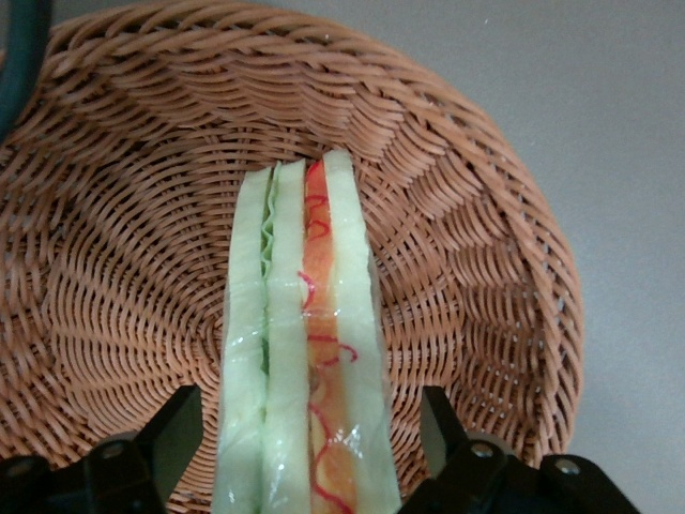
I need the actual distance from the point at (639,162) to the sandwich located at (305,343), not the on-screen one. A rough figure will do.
Approximately 0.19 meters.
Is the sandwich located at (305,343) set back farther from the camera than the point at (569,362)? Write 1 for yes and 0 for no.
0
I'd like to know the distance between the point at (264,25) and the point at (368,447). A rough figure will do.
Straight line: 0.14 meters.
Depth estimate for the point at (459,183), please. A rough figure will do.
About 0.16 meters from the camera.
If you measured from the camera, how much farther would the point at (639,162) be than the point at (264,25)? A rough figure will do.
Around 0.06 meters deeper.
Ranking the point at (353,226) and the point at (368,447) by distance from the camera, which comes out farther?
The point at (353,226) is the farther one.
